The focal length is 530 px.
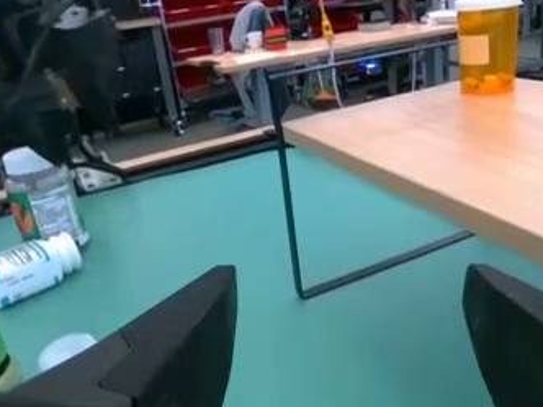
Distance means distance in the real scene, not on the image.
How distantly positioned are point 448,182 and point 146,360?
20.0cm

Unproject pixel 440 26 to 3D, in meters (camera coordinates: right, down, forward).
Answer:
(0.935, -0.974, 2.849)

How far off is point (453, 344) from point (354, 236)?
180 millimetres

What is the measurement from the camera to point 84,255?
564 millimetres

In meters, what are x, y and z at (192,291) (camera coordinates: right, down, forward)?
(-0.013, 0.015, 0.091)

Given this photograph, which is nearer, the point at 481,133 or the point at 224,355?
the point at 224,355

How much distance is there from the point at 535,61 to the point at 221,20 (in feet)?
7.239

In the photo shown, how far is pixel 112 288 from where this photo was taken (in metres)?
0.490

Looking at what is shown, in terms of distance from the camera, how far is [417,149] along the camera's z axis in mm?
285

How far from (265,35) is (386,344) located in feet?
9.262

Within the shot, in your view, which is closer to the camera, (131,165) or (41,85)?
(41,85)

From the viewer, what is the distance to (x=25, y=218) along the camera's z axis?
529 millimetres

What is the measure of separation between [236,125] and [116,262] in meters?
3.133

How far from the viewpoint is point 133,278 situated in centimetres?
50.4

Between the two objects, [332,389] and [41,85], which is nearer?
[332,389]

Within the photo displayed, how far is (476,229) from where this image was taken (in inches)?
8.29

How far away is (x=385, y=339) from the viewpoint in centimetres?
37.4

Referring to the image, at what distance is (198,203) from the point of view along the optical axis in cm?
65.5

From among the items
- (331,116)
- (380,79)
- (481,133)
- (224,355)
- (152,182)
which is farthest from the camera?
(380,79)

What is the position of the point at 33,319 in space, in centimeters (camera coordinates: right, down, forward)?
(-20.3, 9.9, 46.2)

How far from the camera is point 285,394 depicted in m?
0.338

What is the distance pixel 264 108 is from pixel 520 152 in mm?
2871

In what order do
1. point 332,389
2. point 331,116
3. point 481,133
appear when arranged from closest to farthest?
point 481,133 < point 332,389 < point 331,116
